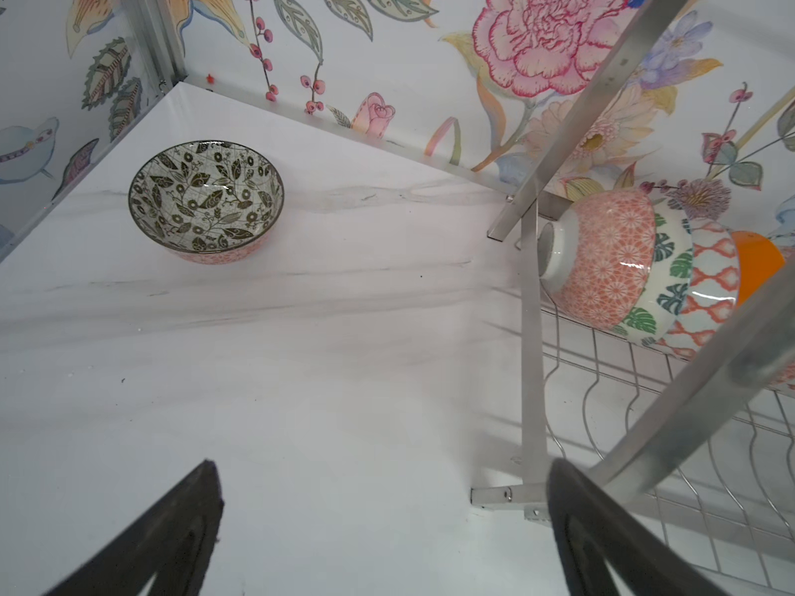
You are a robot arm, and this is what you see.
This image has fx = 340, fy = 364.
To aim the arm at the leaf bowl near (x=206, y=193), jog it 17.0 cm left and 2.0 cm up.
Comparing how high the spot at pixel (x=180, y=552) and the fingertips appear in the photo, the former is lower.
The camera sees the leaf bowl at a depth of 32.4 cm.
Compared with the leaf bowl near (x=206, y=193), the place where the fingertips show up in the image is lower.
